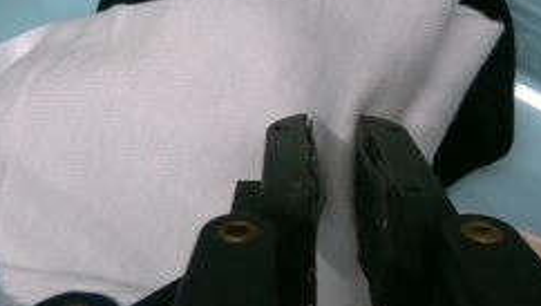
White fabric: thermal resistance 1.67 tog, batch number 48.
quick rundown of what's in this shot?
A black two-jaw gripper is over a piece of white fabric, with some black fabric partly under it on a pale blue surface.
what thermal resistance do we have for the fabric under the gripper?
Its thermal resistance is listed as 1.67 tog.
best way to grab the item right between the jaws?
Pinch a fold, then lift gently.
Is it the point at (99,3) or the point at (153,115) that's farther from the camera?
The point at (99,3)
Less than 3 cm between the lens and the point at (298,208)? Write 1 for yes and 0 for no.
0
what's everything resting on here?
It's on a smooth, light blue surface.
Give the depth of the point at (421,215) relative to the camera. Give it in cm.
About 7.5 cm
